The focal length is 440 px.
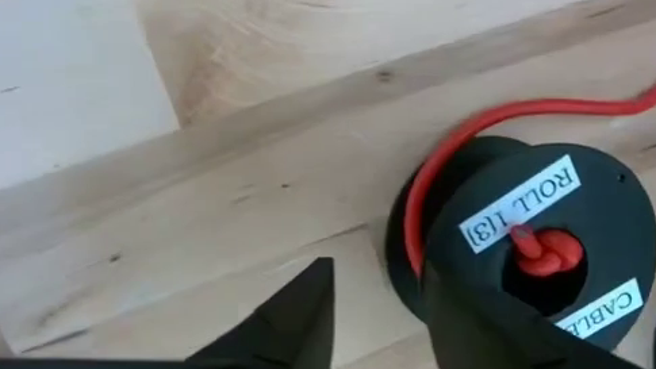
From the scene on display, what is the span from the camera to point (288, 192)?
5.11 inches

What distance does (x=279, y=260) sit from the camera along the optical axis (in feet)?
0.43

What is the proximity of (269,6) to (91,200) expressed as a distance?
2.83 inches

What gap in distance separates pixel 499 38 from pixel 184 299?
12.5cm

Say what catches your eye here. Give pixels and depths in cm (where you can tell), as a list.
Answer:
- red wire (571, 107)
- black spool (528, 233): 11.3 cm

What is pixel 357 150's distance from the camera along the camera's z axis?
5.22 inches

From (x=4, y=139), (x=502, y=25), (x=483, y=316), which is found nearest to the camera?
(x=483, y=316)

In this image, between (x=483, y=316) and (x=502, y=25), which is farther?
(x=502, y=25)

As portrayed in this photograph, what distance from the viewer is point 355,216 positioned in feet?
0.44

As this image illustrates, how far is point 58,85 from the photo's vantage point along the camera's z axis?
0.370ft

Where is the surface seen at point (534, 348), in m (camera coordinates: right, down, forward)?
(0.029, 0.023, 0.060)

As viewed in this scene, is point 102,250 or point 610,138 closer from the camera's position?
point 102,250

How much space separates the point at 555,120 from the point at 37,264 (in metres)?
0.16

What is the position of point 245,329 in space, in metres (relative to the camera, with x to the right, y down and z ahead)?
(-0.013, 0.023, 0.067)

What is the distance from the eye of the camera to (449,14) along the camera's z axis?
133 millimetres

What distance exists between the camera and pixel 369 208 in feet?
0.45

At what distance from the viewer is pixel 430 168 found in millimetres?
135

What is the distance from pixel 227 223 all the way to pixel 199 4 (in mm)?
60
